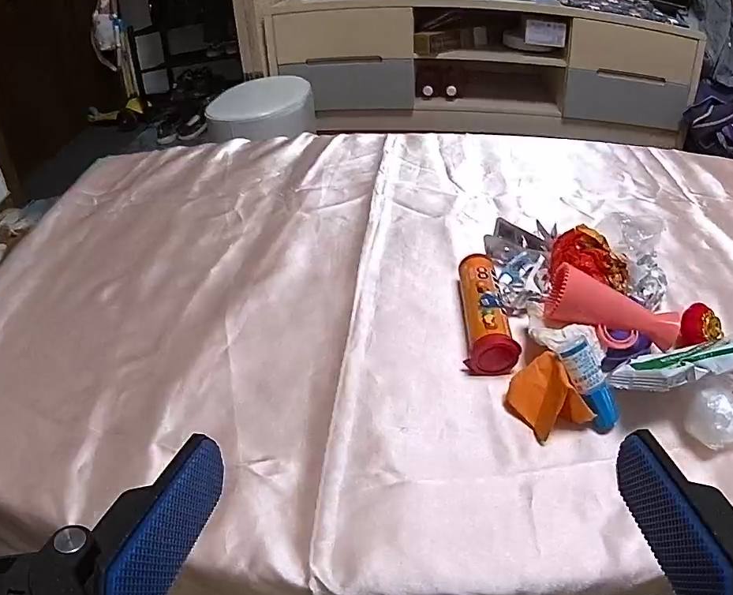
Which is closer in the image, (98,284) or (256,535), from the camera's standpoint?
(256,535)

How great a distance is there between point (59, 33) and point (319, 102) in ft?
4.598

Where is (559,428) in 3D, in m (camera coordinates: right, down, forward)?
(0.113, 0.078, 0.265)

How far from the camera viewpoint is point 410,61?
145.9cm

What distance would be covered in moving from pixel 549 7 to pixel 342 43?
2.222 feet

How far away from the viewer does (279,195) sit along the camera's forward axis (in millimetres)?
497

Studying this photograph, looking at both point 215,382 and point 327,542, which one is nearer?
point 327,542

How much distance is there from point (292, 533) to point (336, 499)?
0.099 feet

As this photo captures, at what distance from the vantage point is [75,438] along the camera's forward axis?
0.280 metres

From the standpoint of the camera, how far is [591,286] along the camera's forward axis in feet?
0.906

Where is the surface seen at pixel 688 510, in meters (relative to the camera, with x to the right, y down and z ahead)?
(0.057, 0.039, 0.068)

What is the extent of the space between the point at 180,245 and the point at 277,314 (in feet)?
0.516

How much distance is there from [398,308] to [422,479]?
0.137m

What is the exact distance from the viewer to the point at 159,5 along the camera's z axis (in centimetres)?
167.0

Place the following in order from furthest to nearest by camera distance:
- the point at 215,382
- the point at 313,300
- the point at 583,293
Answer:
1. the point at 313,300
2. the point at 215,382
3. the point at 583,293

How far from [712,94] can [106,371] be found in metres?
1.857

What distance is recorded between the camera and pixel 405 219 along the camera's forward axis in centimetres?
44.2

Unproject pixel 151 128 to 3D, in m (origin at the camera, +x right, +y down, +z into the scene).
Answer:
(-0.935, -0.714, 1.853)

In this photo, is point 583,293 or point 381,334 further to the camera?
point 381,334

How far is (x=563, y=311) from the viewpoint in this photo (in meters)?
0.282

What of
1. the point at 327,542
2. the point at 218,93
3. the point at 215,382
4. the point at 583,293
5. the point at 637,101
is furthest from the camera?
the point at 218,93

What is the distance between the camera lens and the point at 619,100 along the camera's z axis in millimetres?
1382

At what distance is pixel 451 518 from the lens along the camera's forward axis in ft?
0.754
